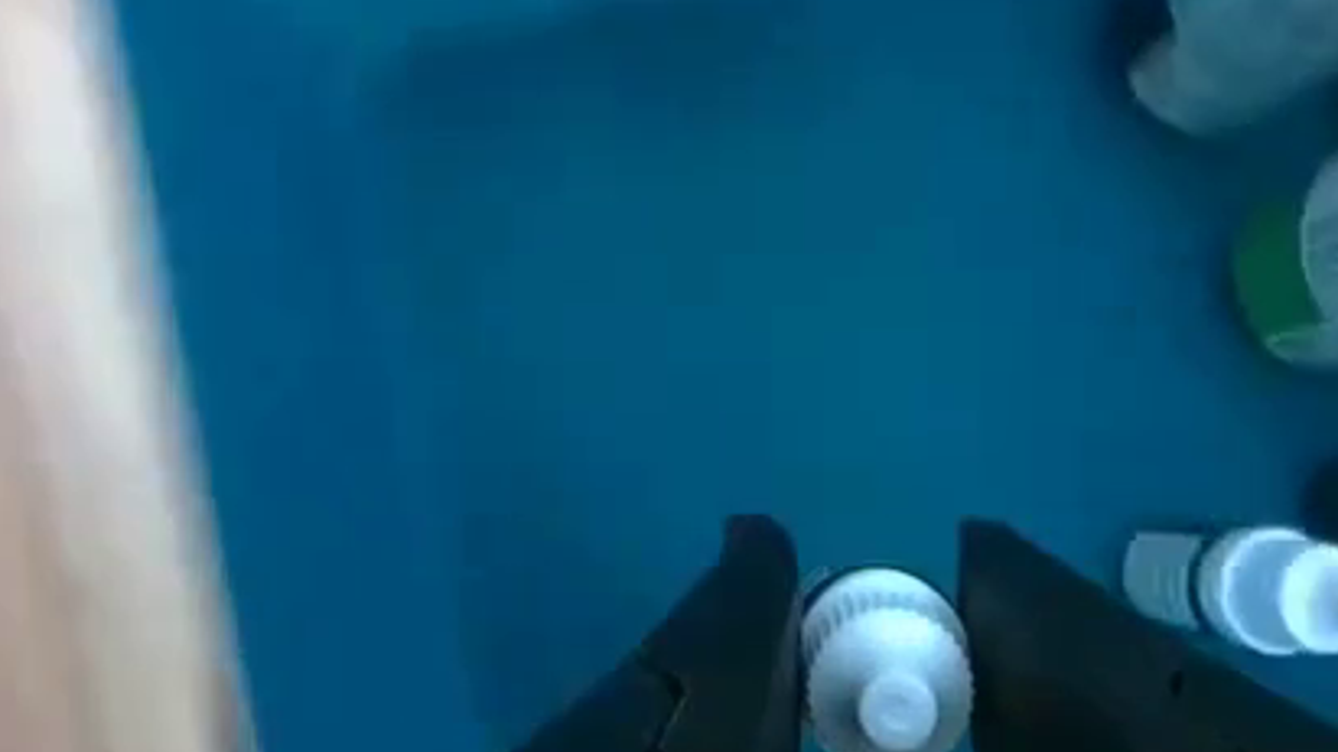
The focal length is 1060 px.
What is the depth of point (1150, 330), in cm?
18.4
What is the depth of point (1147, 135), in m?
0.187
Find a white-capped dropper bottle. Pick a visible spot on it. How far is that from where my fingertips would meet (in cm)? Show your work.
Where the fingertips would meet: at (876, 555), depth ~ 10.9 cm
White-capped dropper bottle: at (1268, 587), depth ~ 14.1 cm
Ahead = object depth - fingertip depth = 14.1 - 10.9 = 3.2 cm
Right of the fingertips ~ 5.6 cm
Down from the fingertips ~ 1.0 cm
Straight-line distance = sqrt(ahead**2 + right**2 + down**2) = sqrt(3.2**2 + 5.6**2 + 1.0**2) = 6.5 cm
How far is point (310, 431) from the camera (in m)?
0.139
